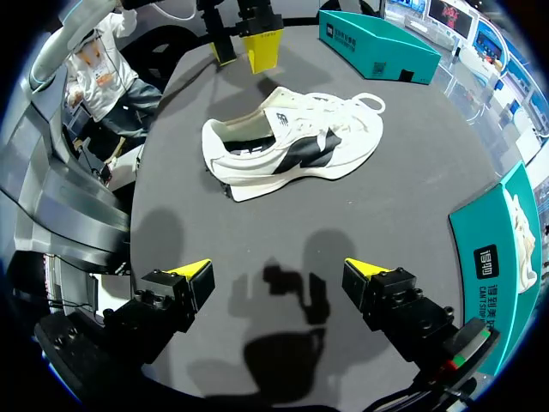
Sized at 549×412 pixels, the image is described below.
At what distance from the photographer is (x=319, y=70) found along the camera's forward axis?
1.321ft

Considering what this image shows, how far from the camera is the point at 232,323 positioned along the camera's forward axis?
0.695ft

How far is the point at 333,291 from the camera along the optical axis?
216 mm

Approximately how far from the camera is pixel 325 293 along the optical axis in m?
0.216

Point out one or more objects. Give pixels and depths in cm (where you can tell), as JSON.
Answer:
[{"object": "pale shoe", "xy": [523, 232]}, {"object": "dark table", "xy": [185, 215], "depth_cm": 28.5}]

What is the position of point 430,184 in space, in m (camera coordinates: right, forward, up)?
(0.290, 0.251, 0.027)

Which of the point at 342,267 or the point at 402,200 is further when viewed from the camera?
the point at 402,200

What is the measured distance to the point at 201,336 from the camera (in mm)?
204

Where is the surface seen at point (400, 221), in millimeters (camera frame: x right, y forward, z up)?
(196, 238, -36)

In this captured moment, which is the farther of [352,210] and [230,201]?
[230,201]

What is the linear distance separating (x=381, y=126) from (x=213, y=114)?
0.352 metres

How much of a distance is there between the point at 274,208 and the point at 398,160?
0.800 feet

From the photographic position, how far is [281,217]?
0.265m

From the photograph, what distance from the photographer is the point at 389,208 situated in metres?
0.248

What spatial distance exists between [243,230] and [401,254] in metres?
0.247

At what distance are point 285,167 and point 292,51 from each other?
51.1 centimetres

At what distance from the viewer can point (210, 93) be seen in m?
0.412

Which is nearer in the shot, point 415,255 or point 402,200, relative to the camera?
point 415,255
